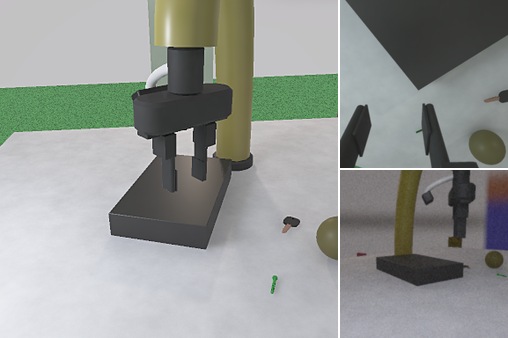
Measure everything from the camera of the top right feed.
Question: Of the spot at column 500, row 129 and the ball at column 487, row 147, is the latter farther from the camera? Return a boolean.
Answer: False

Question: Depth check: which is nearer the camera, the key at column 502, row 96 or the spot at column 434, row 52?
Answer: Going with the spot at column 434, row 52.

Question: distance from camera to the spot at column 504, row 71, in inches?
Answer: Depth: 9.3in.

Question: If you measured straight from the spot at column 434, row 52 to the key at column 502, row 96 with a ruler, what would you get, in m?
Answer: I get 0.164m.

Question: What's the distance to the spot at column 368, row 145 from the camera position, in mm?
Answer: Close to 288mm.

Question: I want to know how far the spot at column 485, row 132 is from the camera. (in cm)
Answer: The depth is 26.4cm.

